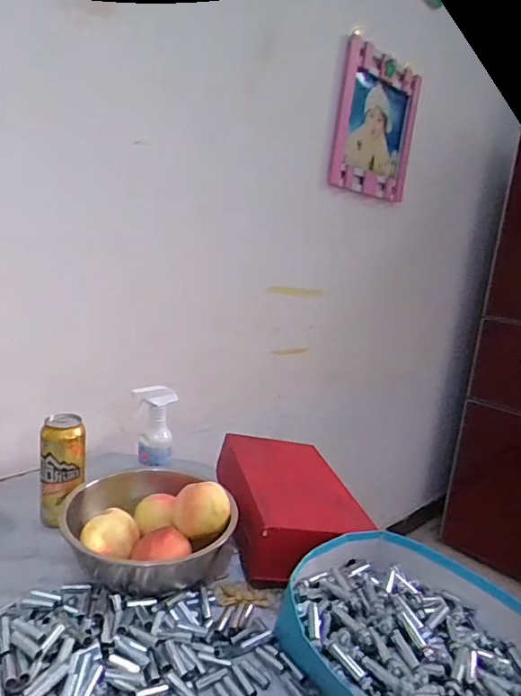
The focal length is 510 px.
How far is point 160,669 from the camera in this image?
0.547 meters

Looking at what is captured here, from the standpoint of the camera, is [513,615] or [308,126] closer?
[513,615]

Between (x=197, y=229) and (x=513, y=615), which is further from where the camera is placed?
(x=197, y=229)

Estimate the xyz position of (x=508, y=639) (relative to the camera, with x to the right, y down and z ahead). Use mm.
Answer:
(297, 349, 609)

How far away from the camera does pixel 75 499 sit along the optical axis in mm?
689

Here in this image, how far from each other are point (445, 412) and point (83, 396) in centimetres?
150.6

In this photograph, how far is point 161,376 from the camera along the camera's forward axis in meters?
1.254

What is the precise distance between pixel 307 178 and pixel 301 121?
14.2 centimetres

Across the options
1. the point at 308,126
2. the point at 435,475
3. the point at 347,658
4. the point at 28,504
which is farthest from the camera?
the point at 435,475

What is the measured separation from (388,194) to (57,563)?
4.205 feet

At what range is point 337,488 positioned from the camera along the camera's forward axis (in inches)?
32.80

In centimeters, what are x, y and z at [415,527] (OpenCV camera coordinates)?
(69.3, 80.2, 227.5)

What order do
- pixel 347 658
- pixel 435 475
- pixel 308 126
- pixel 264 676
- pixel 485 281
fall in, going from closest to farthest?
pixel 347 658 → pixel 264 676 → pixel 308 126 → pixel 485 281 → pixel 435 475

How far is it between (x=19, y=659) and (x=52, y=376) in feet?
2.059

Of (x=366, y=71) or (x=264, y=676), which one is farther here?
(x=366, y=71)

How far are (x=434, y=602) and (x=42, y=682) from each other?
43.4 cm

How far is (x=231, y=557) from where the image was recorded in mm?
760

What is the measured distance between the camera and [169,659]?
0.553m

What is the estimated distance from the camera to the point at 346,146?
1.325 metres

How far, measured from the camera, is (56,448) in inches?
29.92

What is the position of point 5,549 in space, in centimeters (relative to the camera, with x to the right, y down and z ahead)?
(-37.0, 29.3, 73.8)

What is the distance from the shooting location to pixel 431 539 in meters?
2.279

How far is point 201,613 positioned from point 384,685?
0.250 metres
